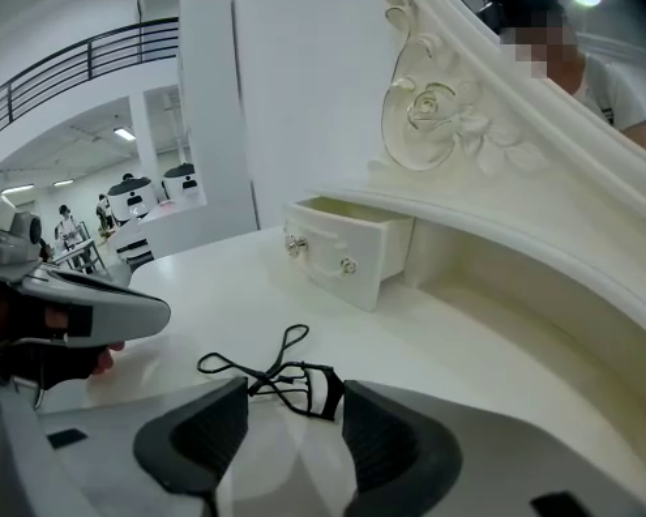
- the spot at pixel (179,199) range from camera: 119.0 centimetres
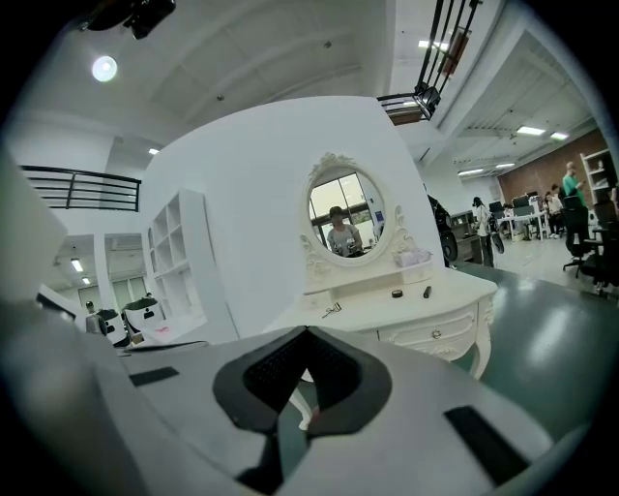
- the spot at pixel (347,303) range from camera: 68.7 centimetres
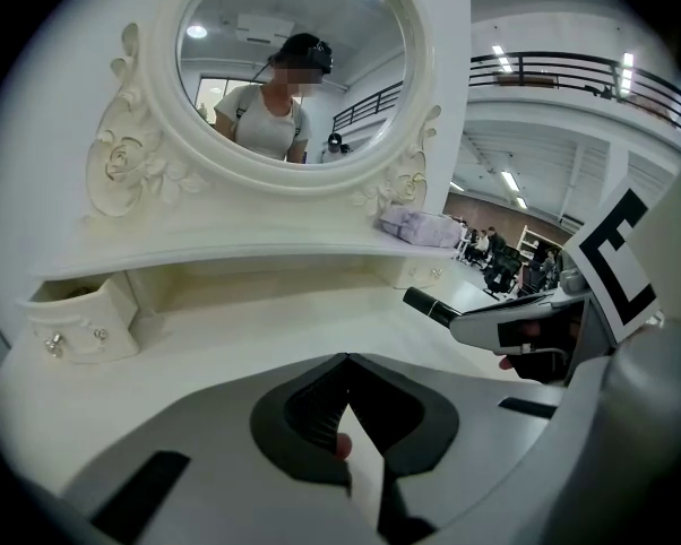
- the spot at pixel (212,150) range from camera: 16.5 centimetres
